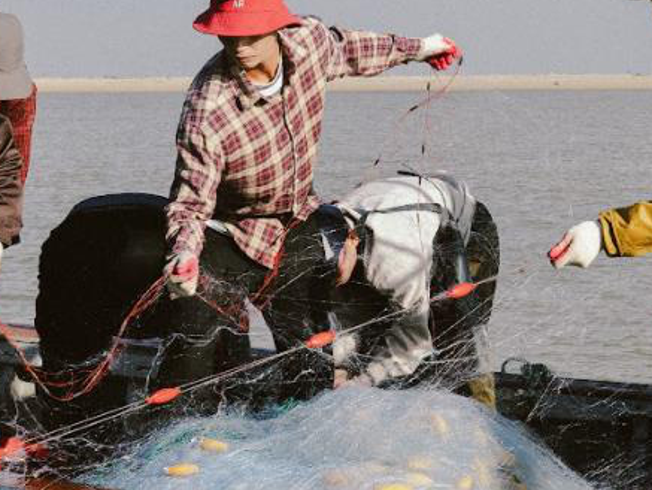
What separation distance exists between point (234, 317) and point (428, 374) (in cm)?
77

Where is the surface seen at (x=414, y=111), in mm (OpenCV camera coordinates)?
(411, -624, 6501)

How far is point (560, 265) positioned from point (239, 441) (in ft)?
4.64

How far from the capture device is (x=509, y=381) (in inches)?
224

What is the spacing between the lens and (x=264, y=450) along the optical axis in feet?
14.3

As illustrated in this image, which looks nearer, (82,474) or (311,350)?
(82,474)

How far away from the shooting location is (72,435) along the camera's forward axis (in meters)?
5.15

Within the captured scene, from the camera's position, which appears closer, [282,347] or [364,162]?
[282,347]

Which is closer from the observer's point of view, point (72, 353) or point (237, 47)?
point (237, 47)

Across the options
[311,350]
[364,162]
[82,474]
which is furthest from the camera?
[364,162]

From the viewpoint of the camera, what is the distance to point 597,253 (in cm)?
356

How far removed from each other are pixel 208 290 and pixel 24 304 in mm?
9735

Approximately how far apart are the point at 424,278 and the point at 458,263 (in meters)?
0.23

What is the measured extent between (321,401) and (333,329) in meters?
0.90

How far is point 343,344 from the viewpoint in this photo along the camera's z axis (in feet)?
17.6

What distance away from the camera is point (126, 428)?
16.4 feet

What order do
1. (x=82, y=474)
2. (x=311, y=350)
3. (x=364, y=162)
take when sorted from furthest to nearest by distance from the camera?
(x=364, y=162)
(x=311, y=350)
(x=82, y=474)

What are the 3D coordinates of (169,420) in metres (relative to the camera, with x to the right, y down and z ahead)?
(-0.54, 0.60, 4.89)

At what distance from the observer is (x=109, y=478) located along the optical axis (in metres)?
4.36

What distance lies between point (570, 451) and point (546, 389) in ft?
0.89

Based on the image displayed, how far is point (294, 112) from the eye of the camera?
5063 millimetres

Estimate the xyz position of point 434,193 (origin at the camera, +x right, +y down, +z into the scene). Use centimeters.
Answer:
(43, -20, 545)

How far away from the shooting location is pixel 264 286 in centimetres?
516
